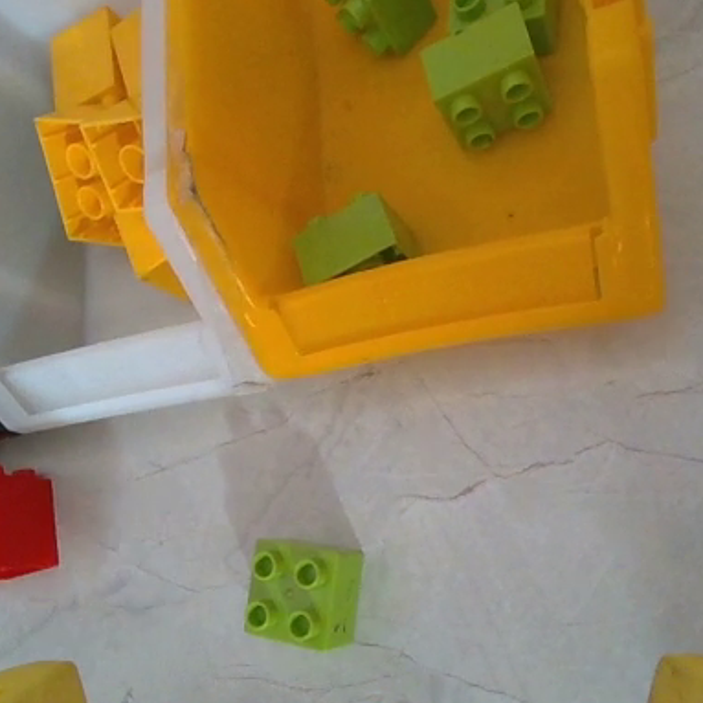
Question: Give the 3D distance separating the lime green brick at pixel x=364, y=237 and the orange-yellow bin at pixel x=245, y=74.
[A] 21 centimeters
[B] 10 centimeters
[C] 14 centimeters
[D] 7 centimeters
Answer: D

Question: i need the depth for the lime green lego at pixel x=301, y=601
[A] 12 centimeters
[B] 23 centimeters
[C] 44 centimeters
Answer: B

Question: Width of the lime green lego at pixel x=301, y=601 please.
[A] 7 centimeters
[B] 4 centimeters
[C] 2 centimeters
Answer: B

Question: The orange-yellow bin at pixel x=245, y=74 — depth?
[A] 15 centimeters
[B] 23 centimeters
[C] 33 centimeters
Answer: B

